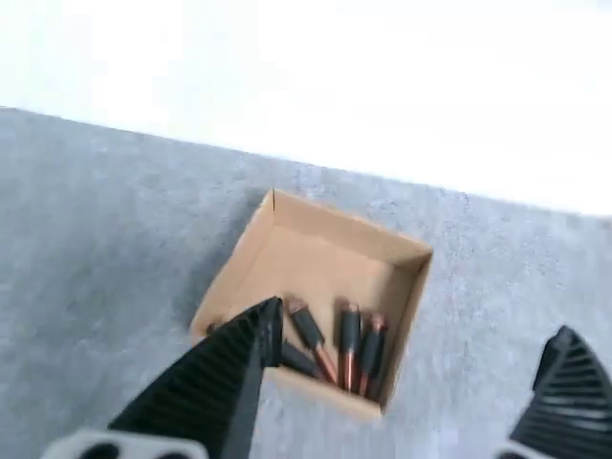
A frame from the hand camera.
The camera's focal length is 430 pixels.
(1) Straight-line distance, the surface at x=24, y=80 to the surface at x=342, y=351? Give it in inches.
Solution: Close to 16.8 in.
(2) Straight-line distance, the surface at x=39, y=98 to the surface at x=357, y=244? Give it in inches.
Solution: Close to 15.0 in.
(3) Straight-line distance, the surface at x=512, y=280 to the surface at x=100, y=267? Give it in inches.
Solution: Close to 15.0 in.
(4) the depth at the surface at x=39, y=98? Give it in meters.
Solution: Its depth is about 0.471 m.
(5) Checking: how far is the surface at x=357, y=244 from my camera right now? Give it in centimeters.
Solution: Around 40.5 cm.
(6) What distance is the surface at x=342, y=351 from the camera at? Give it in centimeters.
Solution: 35.3 cm from the camera.
